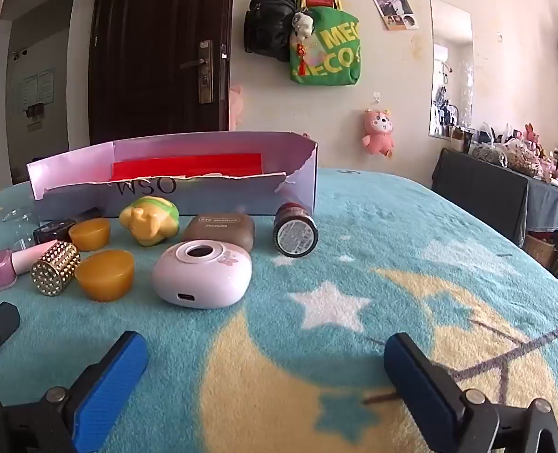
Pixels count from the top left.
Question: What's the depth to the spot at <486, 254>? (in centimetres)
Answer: I'd estimate 20.6 cm.

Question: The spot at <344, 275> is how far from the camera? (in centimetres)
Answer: Around 17.1 cm.

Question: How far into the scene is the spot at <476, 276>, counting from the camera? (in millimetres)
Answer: Close to 167 mm.

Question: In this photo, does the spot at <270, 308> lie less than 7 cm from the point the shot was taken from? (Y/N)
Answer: N

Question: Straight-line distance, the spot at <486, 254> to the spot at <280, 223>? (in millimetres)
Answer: That's roughly 187 mm.

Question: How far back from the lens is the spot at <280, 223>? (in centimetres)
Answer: Its depth is about 18.7 cm.

